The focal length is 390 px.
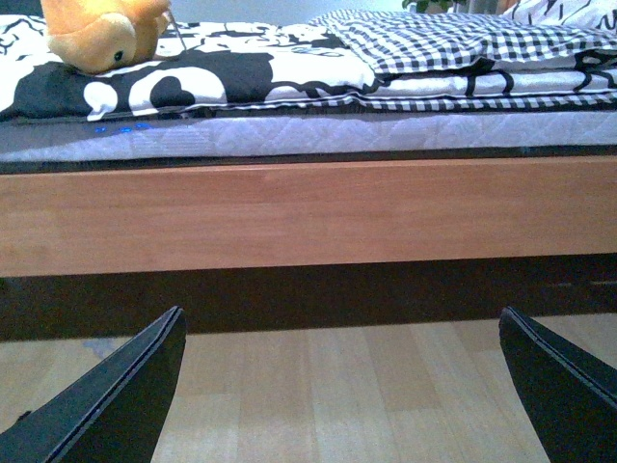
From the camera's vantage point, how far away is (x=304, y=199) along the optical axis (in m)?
0.505

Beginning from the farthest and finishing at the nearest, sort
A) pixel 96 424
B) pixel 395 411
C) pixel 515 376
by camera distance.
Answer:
pixel 395 411, pixel 515 376, pixel 96 424

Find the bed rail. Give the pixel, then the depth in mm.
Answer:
(308, 213), 516 mm

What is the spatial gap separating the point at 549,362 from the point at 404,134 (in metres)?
0.474

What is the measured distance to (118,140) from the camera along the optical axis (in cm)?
47.0

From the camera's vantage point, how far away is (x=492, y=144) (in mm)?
530

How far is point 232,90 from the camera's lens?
45.9 centimetres

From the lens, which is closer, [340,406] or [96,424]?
[96,424]

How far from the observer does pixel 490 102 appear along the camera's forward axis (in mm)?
511

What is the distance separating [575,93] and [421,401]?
1.737ft

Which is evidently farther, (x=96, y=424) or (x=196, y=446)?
(x=196, y=446)

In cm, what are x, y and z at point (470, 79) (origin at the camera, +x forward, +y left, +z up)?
(50.4, -21.6, 20.6)

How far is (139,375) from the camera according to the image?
0.073m

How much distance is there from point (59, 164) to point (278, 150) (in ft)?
0.916

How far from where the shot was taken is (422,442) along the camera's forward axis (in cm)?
59.5

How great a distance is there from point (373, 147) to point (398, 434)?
0.449m

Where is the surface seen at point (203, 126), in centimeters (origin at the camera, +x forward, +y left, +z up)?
(47.3, 12.8, 13.4)

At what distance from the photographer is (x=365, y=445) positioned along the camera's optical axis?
0.591 meters
